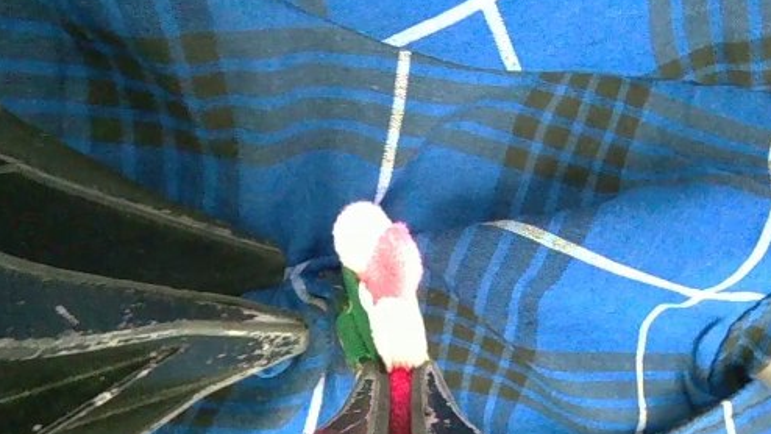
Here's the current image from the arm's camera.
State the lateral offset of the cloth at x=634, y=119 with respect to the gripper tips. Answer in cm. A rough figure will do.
Roughly 7 centimetres to the right.

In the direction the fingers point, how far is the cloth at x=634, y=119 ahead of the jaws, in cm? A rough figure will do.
8 centimetres forward.

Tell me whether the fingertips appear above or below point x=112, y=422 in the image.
In the image, the fingertips are above point x=112, y=422.

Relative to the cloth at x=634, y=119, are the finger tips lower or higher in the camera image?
In the camera image, the finger tips appear lower than the cloth at x=634, y=119.

